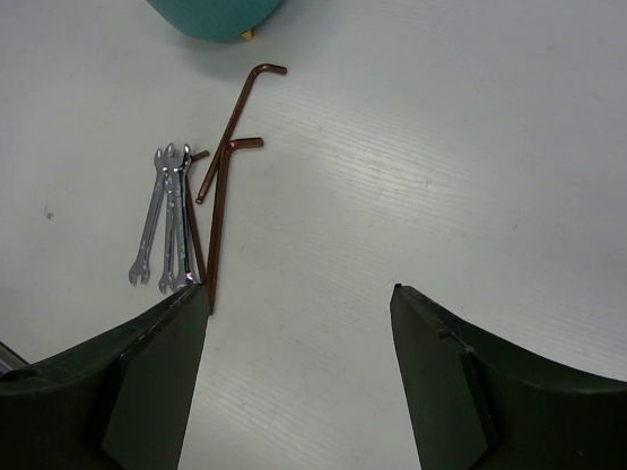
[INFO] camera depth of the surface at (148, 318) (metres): 0.107
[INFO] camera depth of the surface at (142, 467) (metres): 0.090
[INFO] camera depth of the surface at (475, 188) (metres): 0.335
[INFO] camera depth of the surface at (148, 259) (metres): 0.409
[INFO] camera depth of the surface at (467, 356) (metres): 0.085
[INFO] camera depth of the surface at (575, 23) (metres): 0.338
